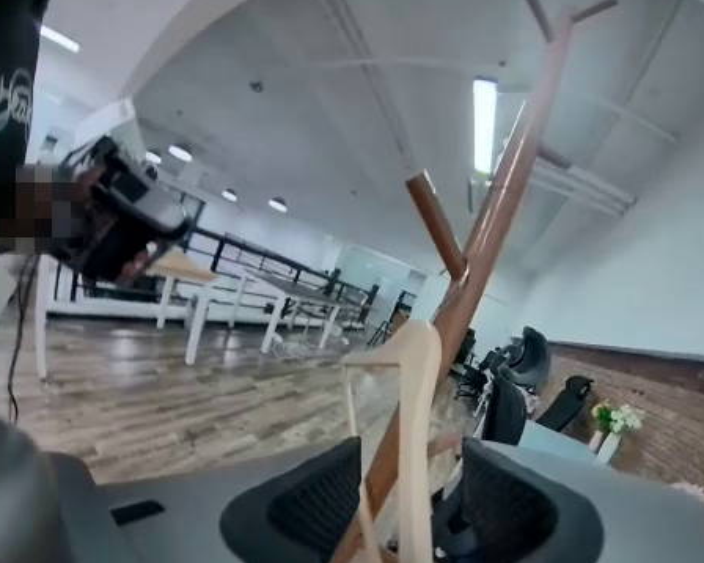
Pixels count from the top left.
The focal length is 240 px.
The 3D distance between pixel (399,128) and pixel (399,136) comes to 0.5 ft.
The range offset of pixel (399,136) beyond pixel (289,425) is 5.7 ft.
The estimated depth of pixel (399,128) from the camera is 10.3 ft.
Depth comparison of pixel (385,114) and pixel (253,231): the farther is pixel (253,231).
